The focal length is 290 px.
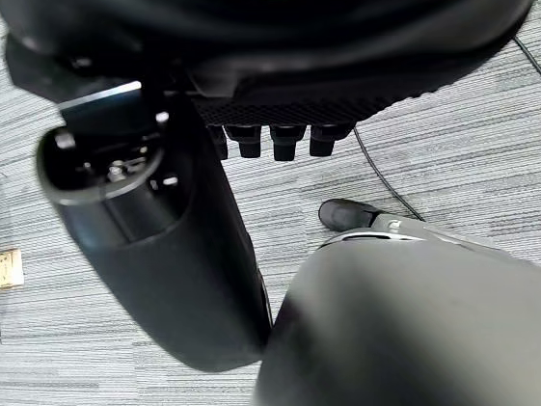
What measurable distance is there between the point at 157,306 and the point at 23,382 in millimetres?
1138

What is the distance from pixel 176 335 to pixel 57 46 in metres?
0.067

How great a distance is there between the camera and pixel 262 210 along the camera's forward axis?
0.667 meters

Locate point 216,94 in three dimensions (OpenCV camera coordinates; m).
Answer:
(-0.012, -0.023, 0.063)

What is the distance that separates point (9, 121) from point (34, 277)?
51.0 centimetres

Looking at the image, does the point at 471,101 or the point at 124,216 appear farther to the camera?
the point at 471,101

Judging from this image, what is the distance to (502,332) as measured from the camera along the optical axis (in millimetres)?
78

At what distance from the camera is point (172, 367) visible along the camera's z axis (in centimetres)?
69.6

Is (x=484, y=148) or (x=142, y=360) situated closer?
(x=484, y=148)

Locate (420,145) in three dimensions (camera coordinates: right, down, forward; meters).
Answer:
(0.296, -0.114, 0.582)

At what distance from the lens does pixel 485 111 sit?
55.8 cm

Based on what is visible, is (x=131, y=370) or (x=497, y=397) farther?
(x=131, y=370)

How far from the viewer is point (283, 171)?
0.662 m

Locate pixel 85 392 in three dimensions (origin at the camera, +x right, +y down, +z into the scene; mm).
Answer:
(-498, 511, 753)

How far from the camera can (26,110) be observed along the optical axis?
90.7 centimetres

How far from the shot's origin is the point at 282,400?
0.258 feet

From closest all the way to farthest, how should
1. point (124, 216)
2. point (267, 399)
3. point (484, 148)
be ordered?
point (124, 216)
point (267, 399)
point (484, 148)

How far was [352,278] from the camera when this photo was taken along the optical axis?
4.18 inches

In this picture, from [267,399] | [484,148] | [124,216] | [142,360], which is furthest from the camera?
[142,360]

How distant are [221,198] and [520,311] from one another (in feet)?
0.303

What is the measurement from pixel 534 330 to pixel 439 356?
2.9 centimetres

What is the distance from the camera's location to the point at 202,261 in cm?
6.4

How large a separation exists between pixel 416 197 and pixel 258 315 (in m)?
0.569
